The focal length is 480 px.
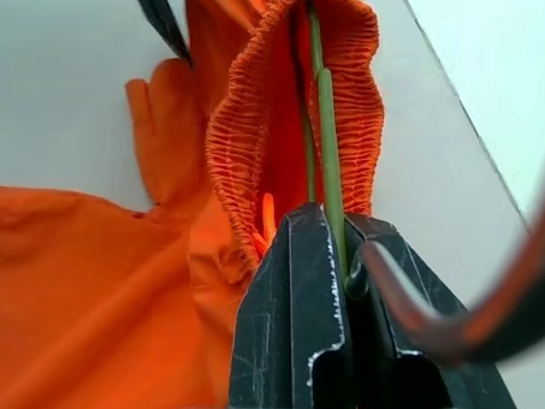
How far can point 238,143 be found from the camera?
13.4 centimetres

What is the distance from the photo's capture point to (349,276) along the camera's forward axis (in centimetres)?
7.8

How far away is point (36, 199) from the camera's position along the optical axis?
11.07 inches

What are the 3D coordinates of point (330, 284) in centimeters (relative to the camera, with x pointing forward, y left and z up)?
(6.7, -0.8, -1.1)

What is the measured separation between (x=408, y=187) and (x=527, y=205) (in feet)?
0.31

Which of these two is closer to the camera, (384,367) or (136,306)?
(384,367)

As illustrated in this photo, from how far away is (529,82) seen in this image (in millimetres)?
417

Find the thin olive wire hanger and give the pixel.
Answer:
(325,120)

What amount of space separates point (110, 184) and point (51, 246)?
55mm

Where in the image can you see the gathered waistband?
(283, 86)

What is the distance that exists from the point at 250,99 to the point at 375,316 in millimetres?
83

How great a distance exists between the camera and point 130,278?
0.889ft

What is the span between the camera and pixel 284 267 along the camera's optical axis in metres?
0.07

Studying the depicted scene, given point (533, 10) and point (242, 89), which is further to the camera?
point (533, 10)

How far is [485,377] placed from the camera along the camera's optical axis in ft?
0.20

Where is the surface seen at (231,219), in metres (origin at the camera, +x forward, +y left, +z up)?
(0.130, 0.011, -0.004)

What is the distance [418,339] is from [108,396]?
226 millimetres

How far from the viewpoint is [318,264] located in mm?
70

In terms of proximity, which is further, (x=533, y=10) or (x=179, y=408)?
(x=533, y=10)
